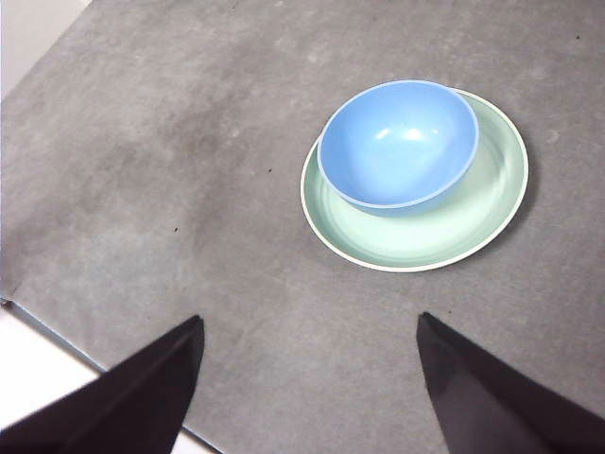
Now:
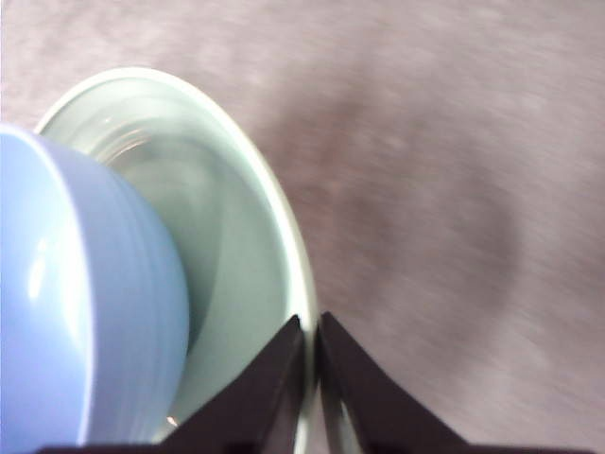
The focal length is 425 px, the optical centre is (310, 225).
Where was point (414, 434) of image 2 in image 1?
on the gripper
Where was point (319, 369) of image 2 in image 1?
on the gripper
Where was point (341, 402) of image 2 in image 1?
on the gripper
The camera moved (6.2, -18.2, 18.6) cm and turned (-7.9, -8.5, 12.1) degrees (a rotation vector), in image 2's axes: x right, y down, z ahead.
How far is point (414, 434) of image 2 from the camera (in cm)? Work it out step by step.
In image 1: it moves with the camera, so can't triangulate
Depth: about 6.8 cm
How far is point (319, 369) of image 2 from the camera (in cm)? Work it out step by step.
In image 1: it moves with the camera, so can't triangulate
Depth: about 11.6 cm
